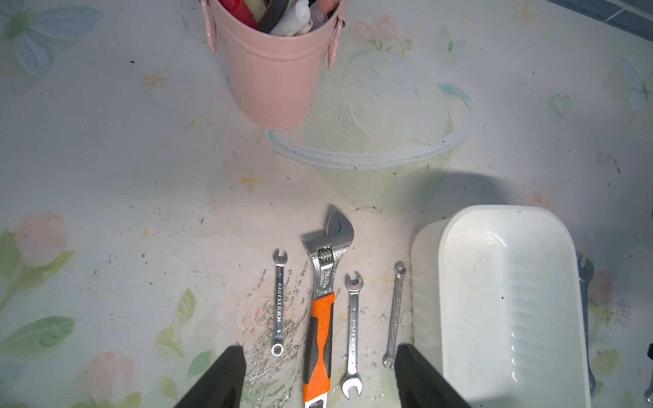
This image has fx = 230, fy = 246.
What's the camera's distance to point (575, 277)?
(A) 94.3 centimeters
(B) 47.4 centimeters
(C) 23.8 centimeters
(C) 23.8 centimeters
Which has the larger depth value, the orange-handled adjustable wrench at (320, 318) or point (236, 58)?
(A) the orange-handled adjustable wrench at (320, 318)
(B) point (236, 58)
(A) the orange-handled adjustable wrench at (320, 318)
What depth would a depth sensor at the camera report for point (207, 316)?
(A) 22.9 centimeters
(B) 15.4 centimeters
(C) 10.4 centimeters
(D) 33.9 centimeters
(A) 22.9 centimeters
